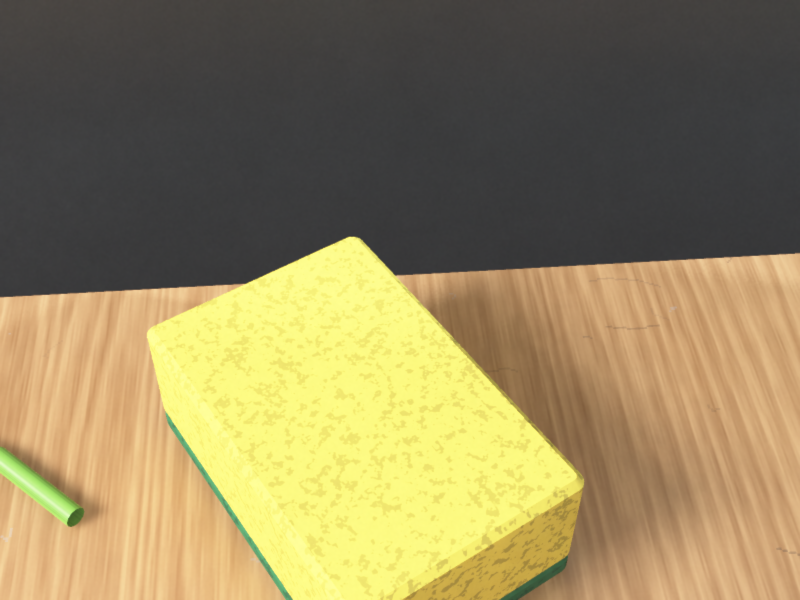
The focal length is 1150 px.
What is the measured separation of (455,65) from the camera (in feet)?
1.377

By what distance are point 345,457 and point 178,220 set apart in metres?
0.216

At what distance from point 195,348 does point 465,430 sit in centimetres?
7.3

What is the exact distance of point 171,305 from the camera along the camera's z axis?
1.188ft

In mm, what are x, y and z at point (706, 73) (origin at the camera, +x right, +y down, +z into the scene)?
(115, -85, 432)

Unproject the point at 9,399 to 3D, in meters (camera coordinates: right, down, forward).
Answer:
(-0.114, 0.029, 0.336)

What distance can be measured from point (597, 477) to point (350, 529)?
0.088 m

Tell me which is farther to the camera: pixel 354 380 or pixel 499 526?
pixel 354 380

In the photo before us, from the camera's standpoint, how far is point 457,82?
426 millimetres

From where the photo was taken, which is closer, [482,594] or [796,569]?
[482,594]

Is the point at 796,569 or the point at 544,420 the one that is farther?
the point at 544,420

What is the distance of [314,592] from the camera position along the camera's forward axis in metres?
0.261

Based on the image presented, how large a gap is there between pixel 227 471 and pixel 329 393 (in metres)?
0.032

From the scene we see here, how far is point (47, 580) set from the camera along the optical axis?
0.973 ft

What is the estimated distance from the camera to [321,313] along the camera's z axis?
306mm

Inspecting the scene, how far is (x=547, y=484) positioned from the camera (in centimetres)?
26.9

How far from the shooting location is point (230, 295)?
0.310m
